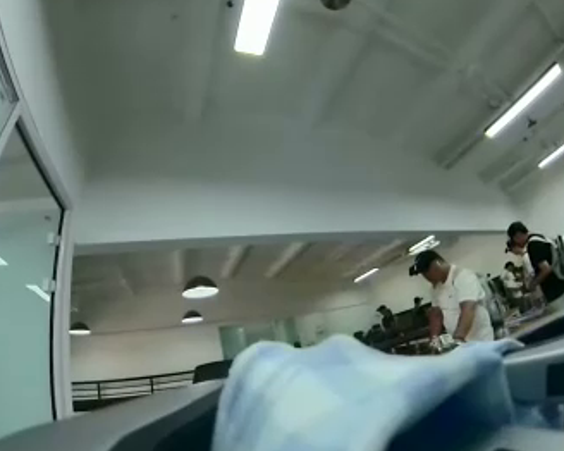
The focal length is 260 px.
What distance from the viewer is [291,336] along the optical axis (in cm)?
760.8

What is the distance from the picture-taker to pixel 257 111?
3011 millimetres

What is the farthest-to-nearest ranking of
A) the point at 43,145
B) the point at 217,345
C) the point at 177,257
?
the point at 217,345
the point at 177,257
the point at 43,145

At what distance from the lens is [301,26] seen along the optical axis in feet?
7.327

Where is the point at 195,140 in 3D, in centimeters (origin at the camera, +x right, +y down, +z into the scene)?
(-89.3, -90.7, 257.7)

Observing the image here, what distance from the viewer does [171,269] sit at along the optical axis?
6137 mm

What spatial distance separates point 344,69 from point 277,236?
2075 millimetres

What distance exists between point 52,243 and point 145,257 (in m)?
4.249

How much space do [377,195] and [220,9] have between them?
8.507ft

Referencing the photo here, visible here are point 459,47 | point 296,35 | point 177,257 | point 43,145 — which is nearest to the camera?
point 43,145

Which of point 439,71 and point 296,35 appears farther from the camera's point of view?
point 439,71

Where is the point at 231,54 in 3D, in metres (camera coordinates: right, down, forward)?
(-0.463, -1.701, 2.309)

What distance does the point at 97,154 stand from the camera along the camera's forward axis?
2.089 meters

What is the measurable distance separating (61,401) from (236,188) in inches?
85.67

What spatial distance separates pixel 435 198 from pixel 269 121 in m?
2.716

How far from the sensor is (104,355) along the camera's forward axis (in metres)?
5.414

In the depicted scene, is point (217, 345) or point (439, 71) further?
point (217, 345)

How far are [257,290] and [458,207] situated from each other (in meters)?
5.955

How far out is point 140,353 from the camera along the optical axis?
583.4 cm

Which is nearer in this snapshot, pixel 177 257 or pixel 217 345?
pixel 177 257

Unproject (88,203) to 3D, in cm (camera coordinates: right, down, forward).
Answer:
(-160.2, -21.1, 182.8)

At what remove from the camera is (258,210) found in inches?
94.52

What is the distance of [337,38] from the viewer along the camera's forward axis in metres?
2.418
